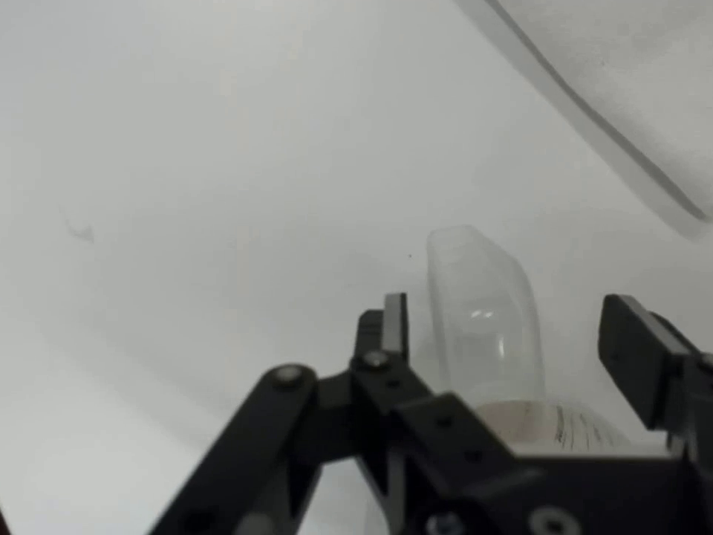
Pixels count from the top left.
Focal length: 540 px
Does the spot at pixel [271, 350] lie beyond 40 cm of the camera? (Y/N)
N
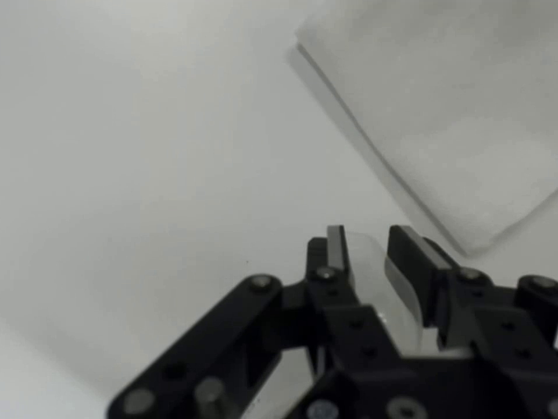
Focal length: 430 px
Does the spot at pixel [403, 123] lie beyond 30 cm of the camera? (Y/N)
N
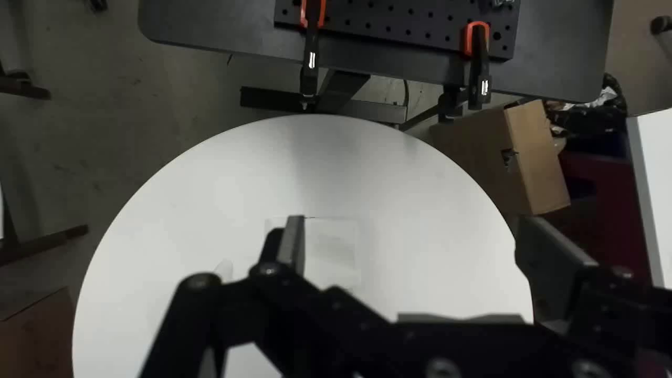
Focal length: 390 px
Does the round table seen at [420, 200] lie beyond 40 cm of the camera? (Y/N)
Y
